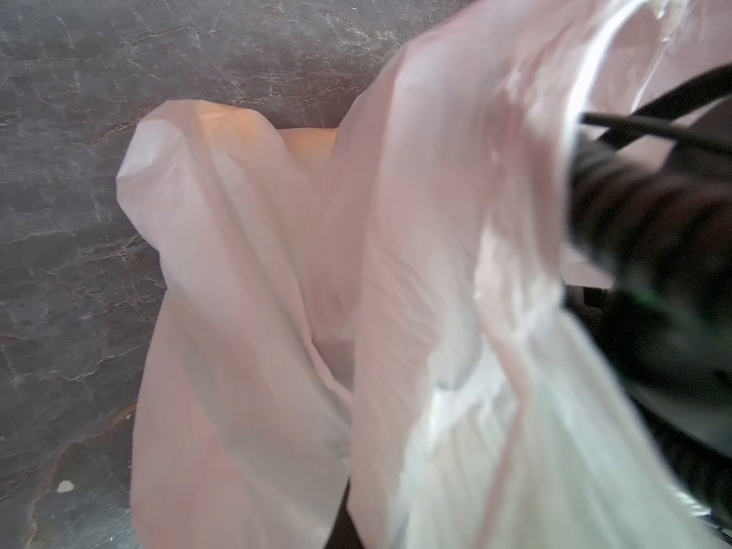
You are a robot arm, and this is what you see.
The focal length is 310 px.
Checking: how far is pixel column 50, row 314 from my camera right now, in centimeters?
18.4 centimeters, roughly.
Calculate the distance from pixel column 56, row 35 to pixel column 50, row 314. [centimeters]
I get 17.5 centimeters.
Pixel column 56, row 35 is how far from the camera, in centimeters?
About 21.3 centimeters from the camera.
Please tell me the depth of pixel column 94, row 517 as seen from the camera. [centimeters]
Approximately 17.3 centimeters.
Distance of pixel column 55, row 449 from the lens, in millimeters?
The depth is 173 millimeters.
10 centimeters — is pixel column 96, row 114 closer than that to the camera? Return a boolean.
false
